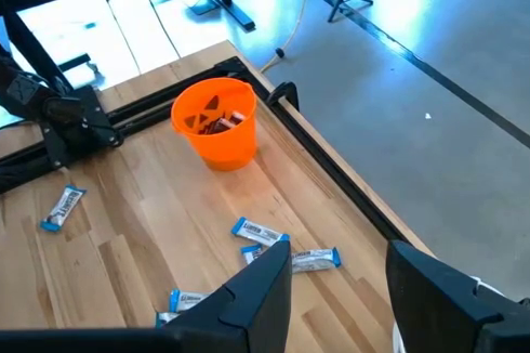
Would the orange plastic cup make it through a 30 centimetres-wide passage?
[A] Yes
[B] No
[A]
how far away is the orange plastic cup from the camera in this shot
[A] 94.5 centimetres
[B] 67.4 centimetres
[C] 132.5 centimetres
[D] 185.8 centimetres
[B]
